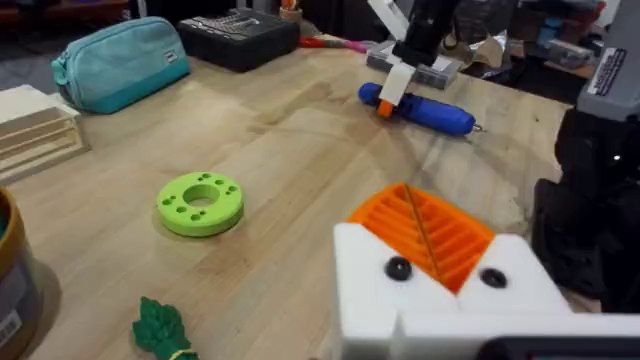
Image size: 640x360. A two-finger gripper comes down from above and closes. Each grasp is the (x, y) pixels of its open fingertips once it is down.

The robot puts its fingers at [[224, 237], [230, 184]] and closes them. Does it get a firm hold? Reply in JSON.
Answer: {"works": true}

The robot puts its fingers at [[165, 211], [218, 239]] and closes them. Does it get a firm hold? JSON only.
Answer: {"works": false, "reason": "finger_hits_object"}

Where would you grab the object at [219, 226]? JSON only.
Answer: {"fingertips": [[178, 250], [202, 202]]}

